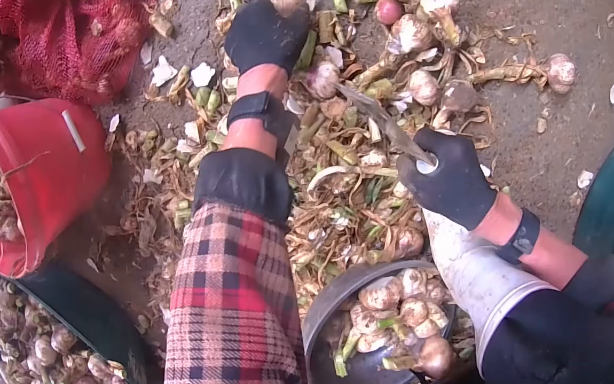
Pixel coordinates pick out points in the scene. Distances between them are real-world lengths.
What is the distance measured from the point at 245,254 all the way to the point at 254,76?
6.76 inches

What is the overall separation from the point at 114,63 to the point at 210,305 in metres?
0.382

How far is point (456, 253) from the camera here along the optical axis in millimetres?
385

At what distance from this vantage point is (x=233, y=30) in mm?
322

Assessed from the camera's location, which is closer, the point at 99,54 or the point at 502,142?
the point at 99,54

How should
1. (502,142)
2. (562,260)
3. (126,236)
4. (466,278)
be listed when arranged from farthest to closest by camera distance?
(126,236) > (502,142) > (466,278) > (562,260)

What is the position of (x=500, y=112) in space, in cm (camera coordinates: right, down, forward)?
(29.2, -11.5, 42.3)

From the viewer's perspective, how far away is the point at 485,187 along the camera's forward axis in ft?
0.978

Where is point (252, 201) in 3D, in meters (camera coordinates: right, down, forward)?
(-0.042, 0.008, 0.253)

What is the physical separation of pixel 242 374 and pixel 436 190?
23.5cm

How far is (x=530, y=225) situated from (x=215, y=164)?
0.299m

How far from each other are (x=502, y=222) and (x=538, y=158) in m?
0.266

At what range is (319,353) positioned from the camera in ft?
1.671

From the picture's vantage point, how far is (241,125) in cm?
28.7

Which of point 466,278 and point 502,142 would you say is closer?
point 466,278

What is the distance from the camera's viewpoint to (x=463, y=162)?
0.931 ft

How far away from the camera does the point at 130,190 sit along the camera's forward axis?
0.518 meters

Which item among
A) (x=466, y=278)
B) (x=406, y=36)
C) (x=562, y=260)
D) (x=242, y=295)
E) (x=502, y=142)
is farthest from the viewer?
(x=502, y=142)

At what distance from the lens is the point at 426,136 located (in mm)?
305

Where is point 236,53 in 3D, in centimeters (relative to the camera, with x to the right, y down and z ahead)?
(-7.8, -14.8, 32.6)

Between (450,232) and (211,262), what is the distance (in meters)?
0.316

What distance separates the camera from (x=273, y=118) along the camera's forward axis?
0.296 metres

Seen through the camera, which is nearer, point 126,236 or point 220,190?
point 220,190
